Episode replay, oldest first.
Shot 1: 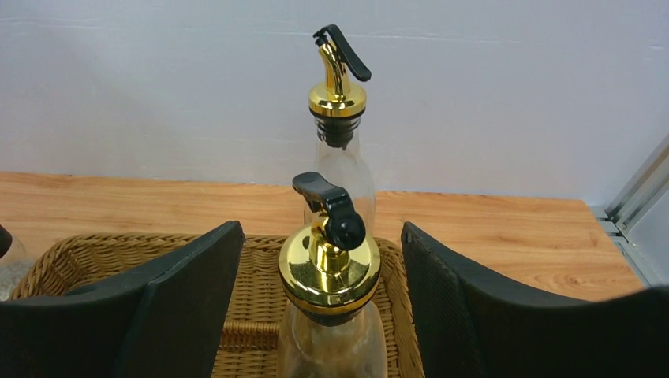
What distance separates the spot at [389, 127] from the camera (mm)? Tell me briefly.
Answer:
Approximately 464 millimeters.
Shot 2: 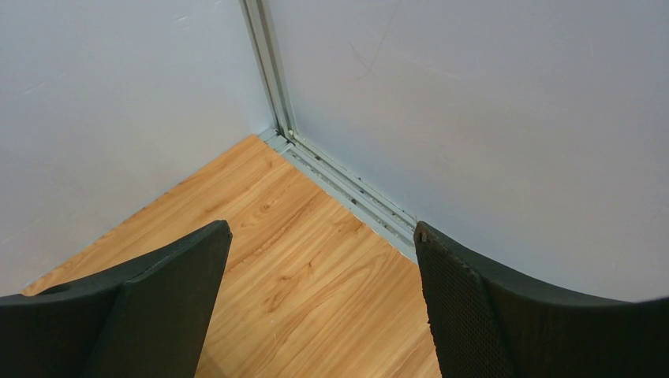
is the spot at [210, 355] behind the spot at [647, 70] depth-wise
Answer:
Yes.
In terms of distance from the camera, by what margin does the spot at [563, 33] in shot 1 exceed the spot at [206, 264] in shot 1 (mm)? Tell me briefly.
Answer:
About 263 millimeters further away.
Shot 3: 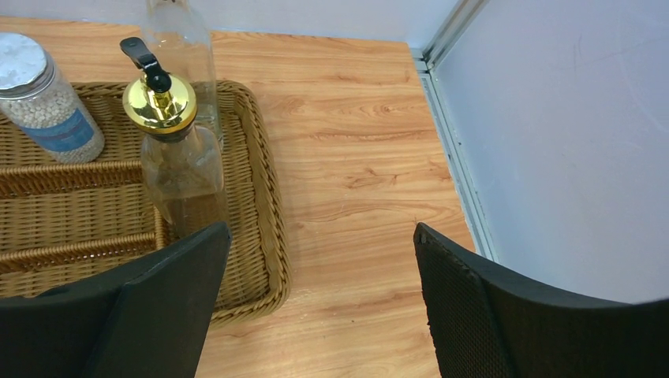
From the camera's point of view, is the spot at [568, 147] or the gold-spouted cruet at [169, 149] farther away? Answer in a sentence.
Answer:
The spot at [568, 147] is further.
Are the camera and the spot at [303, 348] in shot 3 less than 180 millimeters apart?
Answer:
No.
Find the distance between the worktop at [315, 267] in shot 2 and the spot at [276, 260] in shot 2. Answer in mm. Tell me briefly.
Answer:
Just about 59 millimeters.
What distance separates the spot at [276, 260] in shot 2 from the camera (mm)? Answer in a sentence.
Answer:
I'd estimate 482 millimeters.
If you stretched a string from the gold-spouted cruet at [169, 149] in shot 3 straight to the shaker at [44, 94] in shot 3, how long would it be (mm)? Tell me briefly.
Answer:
~188 millimeters
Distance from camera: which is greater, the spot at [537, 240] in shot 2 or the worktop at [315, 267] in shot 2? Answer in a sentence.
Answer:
The worktop at [315, 267] in shot 2 is farther.
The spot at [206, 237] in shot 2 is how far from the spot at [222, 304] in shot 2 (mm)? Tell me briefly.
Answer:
366 millimeters or so.
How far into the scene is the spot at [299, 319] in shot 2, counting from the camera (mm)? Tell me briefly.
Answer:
Estimated at 431 millimeters.
